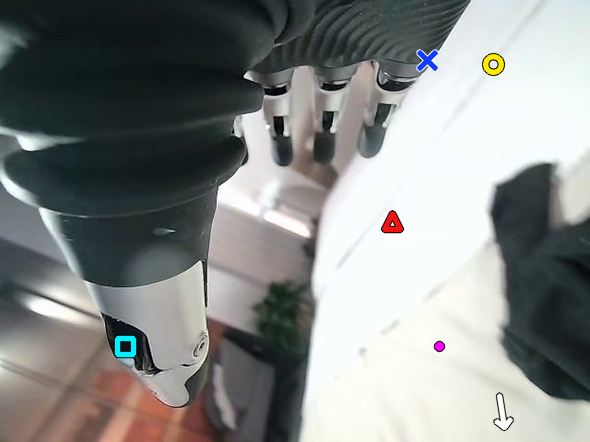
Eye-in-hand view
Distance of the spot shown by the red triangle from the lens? 76.7 cm
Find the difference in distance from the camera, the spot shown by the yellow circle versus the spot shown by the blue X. 52.6 cm
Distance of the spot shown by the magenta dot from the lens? 47.7 cm
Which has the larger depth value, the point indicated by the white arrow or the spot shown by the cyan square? the point indicated by the white arrow
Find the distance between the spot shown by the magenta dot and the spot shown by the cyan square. 52.1 cm
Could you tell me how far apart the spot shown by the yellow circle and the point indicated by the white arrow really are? 67.1 cm
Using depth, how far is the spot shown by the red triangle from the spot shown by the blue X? 71.6 cm
